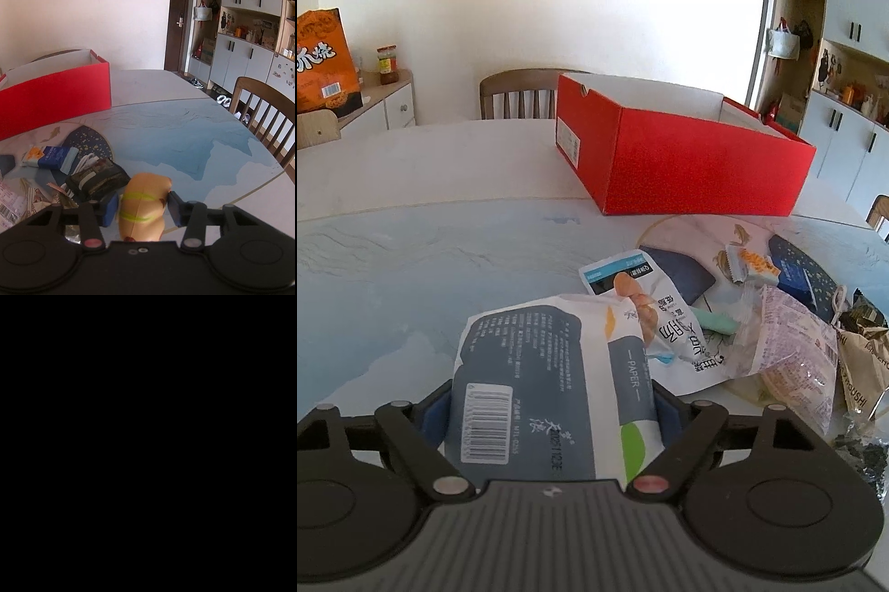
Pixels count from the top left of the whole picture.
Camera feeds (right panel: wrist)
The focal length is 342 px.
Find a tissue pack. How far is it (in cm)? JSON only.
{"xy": [550, 392], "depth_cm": 12.6}
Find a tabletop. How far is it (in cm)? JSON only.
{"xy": [382, 291], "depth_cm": 23.5}
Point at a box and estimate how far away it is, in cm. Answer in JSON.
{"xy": [691, 169], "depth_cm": 29.2}
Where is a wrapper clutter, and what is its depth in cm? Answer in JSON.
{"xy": [783, 346], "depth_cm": 15.8}
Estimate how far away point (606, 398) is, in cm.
12.7
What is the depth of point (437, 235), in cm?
28.7
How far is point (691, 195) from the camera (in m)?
0.319
